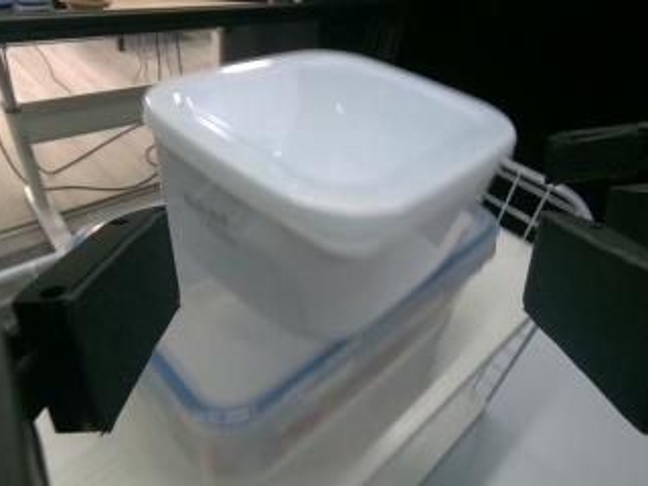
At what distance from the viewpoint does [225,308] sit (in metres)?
0.195

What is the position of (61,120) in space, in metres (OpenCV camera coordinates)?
(-0.866, -0.405, 1.440)

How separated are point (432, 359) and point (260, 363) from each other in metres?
0.118

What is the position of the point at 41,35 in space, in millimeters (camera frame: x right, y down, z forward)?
(-513, -377, 790)

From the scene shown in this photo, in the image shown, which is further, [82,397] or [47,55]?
[47,55]

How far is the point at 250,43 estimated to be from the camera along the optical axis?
1.459m

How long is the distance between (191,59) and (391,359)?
2291 mm

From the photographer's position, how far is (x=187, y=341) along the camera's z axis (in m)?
0.178

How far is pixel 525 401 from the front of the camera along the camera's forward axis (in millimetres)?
475

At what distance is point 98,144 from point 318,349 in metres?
2.110

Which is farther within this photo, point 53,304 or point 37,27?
point 37,27

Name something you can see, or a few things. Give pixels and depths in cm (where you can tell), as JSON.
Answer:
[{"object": "box", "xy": [298, 406], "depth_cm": 17.2}, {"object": "tub", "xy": [329, 193]}]

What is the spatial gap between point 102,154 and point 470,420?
1.930 m

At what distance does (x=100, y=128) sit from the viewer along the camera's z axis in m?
1.562

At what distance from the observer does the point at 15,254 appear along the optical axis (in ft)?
4.569

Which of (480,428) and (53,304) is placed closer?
(53,304)

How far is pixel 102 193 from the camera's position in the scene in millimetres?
1703

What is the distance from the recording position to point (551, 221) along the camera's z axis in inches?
3.21
